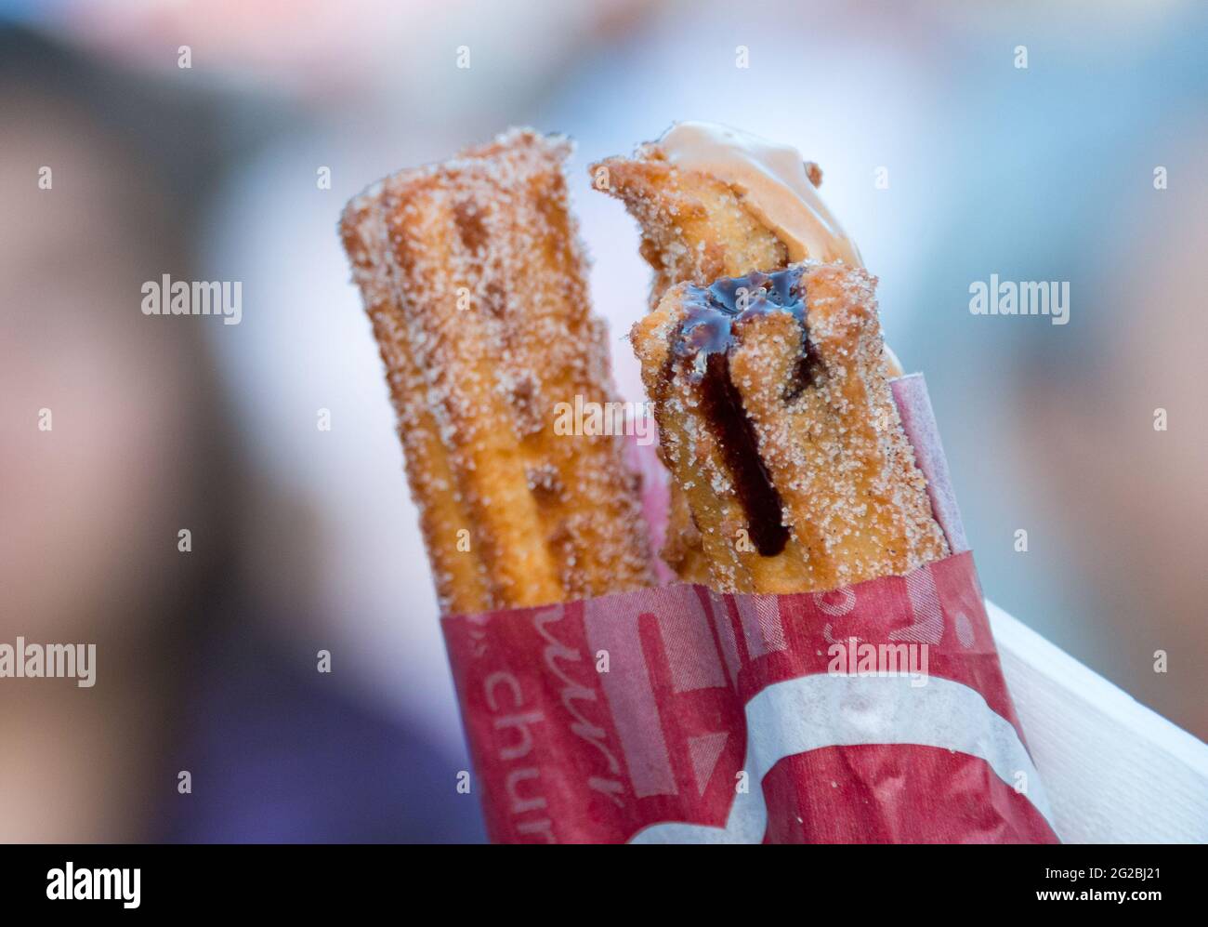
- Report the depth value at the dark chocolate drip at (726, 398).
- About 146 millimetres.
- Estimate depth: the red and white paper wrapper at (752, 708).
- About 159 millimetres.
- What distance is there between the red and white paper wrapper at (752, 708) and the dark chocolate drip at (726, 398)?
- About 46 millimetres.
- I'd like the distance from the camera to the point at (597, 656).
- About 173 millimetres.
